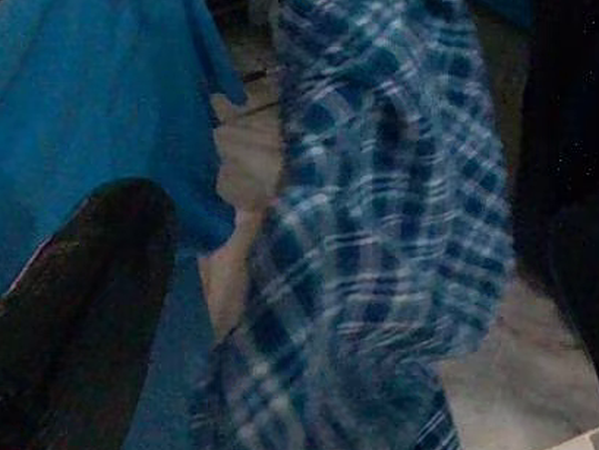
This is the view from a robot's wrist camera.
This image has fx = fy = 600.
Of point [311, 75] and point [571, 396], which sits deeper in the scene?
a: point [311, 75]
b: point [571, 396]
b
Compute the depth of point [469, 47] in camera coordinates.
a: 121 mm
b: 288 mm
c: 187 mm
b
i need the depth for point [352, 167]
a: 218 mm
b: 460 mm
a
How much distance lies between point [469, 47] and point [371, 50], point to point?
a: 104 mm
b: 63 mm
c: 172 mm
a
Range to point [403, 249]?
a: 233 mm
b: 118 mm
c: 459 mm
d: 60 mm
a
